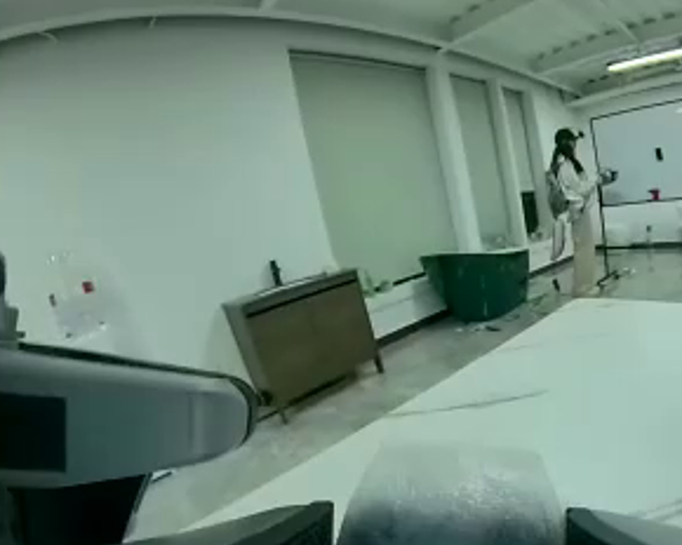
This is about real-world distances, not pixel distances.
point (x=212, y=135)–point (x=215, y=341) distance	1.37 m
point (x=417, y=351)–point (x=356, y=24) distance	2.73 m
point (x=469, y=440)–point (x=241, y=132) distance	2.68 m
